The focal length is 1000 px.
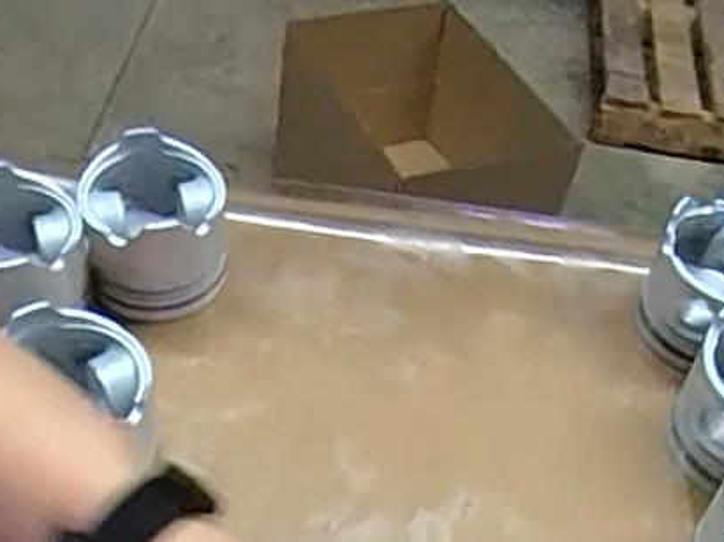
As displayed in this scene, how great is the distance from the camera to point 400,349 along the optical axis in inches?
25.96

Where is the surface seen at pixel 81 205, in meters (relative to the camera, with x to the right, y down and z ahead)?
(-0.177, -0.042, 0.635)

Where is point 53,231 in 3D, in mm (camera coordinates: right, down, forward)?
(-189, -24, 618)

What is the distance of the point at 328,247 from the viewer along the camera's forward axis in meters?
0.721

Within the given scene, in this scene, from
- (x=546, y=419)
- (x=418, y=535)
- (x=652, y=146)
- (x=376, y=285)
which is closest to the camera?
(x=418, y=535)

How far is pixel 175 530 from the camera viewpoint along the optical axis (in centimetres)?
32.7

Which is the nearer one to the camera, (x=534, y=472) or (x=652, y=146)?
(x=534, y=472)

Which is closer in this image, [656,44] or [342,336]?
[342,336]

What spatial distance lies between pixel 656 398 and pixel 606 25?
1815 millimetres

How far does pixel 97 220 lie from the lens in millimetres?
625

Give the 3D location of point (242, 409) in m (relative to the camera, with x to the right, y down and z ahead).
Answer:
(-0.074, 0.086, 0.625)

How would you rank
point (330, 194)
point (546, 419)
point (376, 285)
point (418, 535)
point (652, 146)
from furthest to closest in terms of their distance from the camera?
1. point (652, 146)
2. point (330, 194)
3. point (376, 285)
4. point (546, 419)
5. point (418, 535)

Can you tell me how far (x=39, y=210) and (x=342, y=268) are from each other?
0.207 metres

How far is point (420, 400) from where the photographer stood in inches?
25.04

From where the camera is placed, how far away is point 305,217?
72.8 cm

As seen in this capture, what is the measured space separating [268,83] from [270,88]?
30 mm

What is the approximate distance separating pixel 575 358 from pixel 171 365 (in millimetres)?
267

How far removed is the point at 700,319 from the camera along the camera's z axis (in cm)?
64.8

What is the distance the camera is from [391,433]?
0.618m

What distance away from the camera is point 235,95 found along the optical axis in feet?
7.337

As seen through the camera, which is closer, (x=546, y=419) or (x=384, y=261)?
(x=546, y=419)

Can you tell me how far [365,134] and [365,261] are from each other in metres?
0.989

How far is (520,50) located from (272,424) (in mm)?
1952
